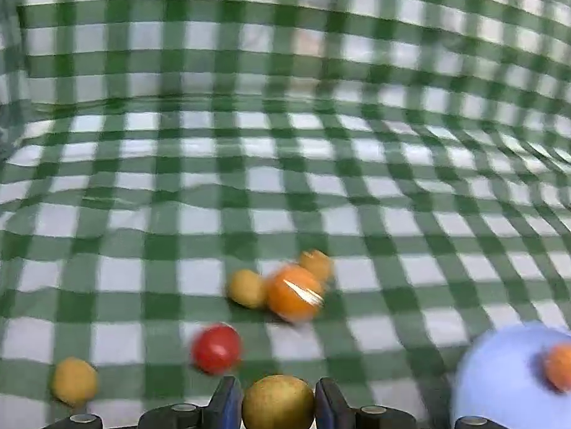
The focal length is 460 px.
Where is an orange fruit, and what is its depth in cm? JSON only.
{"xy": [294, 295], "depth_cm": 31.7}
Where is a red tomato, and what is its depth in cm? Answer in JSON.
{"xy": [215, 354], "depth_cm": 27.9}
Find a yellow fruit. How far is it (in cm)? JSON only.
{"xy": [246, 289], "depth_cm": 32.5}
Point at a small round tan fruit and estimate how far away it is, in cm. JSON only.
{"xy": [277, 406], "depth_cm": 13.6}
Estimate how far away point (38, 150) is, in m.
0.42
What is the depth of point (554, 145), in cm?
60.9
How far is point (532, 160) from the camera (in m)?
0.54
